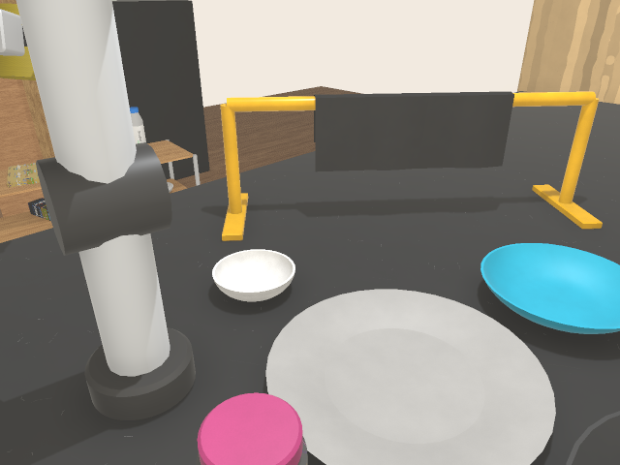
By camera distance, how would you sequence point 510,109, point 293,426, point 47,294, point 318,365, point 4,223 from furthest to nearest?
point 4,223 > point 510,109 > point 47,294 > point 318,365 > point 293,426

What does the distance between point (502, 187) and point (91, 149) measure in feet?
2.49

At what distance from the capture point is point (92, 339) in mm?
503

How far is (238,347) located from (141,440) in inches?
5.14

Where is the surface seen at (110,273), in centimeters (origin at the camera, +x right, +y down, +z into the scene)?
(-15.0, 3.1, 36.0)

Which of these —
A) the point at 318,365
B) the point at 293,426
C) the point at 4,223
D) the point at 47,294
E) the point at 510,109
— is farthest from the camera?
the point at 4,223

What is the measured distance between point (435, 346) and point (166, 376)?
26.2cm

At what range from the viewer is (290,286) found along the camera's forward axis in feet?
1.95

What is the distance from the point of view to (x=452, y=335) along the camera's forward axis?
1.625ft

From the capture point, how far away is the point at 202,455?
0.822 feet

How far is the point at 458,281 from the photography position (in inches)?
23.66

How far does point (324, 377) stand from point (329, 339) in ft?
0.17

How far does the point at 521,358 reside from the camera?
1.480 feet

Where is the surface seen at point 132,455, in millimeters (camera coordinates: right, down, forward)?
(-140, 176, 377)

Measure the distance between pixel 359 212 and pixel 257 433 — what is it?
1.829ft

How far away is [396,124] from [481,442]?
46.0 cm

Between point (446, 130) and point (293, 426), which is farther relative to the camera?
point (446, 130)

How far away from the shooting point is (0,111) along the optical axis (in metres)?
2.20

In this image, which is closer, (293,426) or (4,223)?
(293,426)

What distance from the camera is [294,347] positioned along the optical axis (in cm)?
47.0

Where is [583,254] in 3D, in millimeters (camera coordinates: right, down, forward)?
(341, 27, 595)

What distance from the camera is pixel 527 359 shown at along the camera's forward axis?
0.45m

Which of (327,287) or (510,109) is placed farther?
(510,109)
